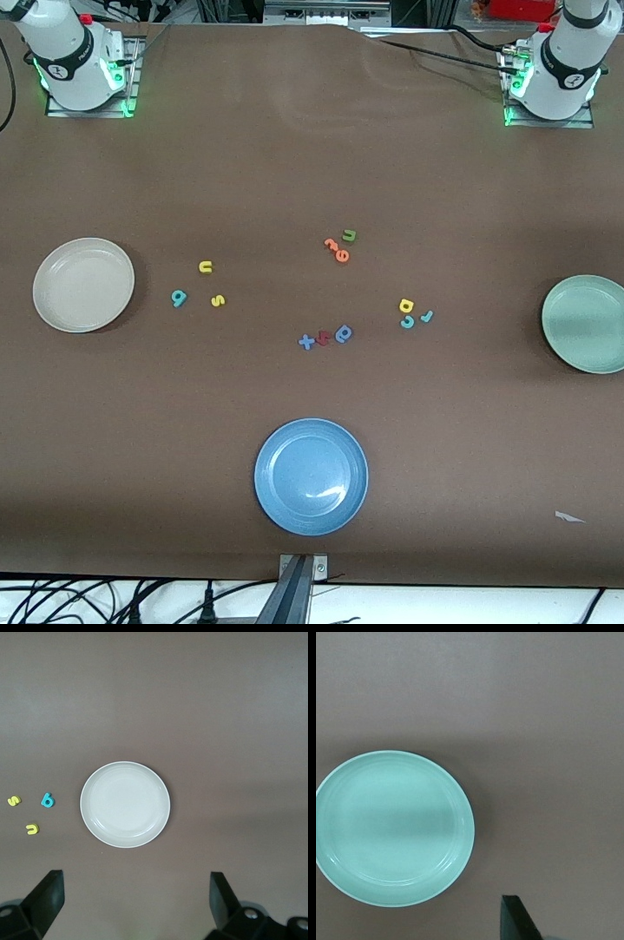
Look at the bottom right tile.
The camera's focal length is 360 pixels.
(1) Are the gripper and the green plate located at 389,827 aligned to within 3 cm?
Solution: nope
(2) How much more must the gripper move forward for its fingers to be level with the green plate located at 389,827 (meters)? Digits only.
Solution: 0.273
